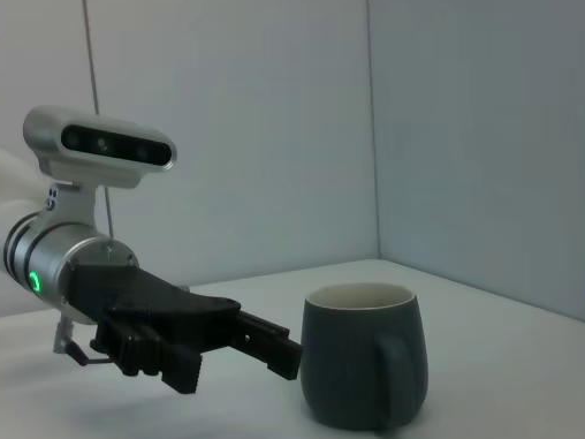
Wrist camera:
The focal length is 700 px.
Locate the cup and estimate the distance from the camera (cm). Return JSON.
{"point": [364, 355], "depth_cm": 48}

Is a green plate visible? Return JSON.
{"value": false}

